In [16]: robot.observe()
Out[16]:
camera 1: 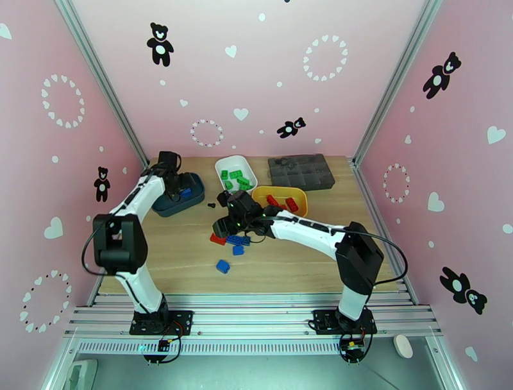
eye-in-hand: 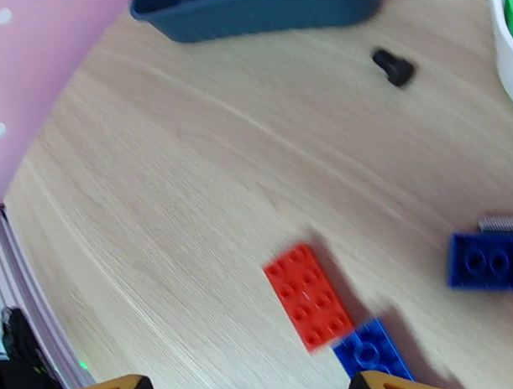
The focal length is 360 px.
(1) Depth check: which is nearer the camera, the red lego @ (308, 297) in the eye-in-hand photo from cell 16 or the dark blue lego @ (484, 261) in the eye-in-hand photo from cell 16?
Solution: The dark blue lego.
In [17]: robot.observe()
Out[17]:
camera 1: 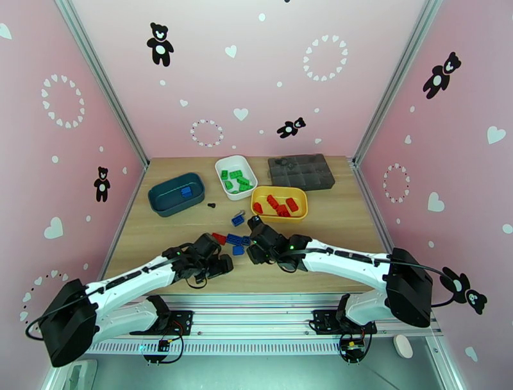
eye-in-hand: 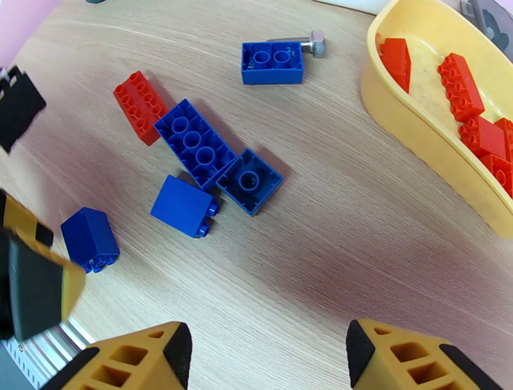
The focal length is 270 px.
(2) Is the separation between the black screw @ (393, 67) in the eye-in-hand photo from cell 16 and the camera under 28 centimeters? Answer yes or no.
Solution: Yes.
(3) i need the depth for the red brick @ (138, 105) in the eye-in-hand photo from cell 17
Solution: 19.0 centimeters.
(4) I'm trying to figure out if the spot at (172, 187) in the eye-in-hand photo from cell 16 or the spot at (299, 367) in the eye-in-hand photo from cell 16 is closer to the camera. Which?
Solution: The spot at (299, 367) in the eye-in-hand photo from cell 16.
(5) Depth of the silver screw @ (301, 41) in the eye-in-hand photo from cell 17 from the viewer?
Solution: 19.7 centimeters.
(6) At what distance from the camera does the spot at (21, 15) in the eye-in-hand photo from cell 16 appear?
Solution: 35.0 centimeters.
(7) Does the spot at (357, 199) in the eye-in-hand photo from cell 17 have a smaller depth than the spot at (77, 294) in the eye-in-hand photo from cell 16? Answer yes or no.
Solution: Yes.
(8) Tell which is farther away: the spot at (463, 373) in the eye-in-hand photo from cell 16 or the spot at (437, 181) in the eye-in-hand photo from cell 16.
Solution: The spot at (437, 181) in the eye-in-hand photo from cell 16.
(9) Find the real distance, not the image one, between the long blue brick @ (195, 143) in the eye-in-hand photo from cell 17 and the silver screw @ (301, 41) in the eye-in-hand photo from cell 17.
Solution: 12.3 centimeters.
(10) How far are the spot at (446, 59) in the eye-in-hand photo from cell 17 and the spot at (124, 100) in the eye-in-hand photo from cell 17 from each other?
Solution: 29.9 centimeters.
